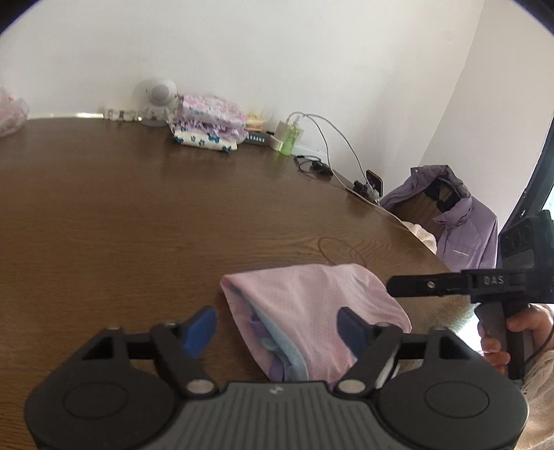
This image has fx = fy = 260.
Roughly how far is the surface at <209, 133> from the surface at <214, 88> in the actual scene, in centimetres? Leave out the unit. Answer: 25.4
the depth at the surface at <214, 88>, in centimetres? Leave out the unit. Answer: 62.8
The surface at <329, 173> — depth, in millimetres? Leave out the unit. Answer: 696
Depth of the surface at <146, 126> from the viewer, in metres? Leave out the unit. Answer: 0.537
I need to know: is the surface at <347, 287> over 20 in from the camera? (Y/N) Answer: N
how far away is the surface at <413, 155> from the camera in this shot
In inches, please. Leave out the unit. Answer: 46.6
